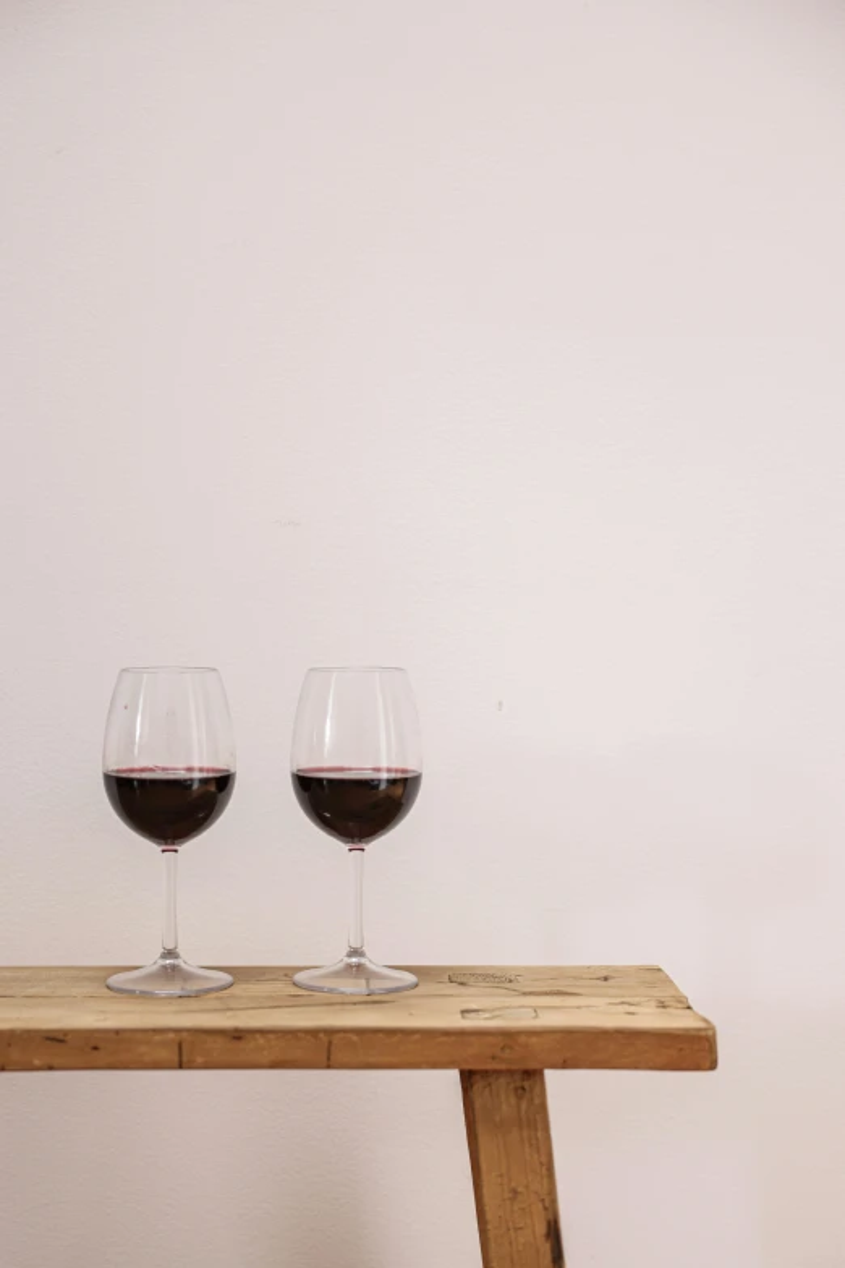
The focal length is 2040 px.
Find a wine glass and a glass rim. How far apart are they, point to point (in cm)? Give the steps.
Wine glass: at (170, 791), depth ≈ 130.3 cm
Glass rim: at (169, 669), depth ≈ 133.7 cm
Difference across the image ≈ 7.7 cm
Depth difference = 133.7 − 130.3 = 3.4 cm
Straight-line distance = √(difference across the image² + depth difference²) = √(7.7² + 3.4²) = 8.4 cm
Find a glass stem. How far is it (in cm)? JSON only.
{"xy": [356, 904], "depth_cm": 134.1}
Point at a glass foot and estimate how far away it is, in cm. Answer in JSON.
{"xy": [169, 978], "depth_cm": 133.1}
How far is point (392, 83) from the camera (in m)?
1.64
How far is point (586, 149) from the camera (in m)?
1.64
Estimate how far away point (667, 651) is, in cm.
161.7
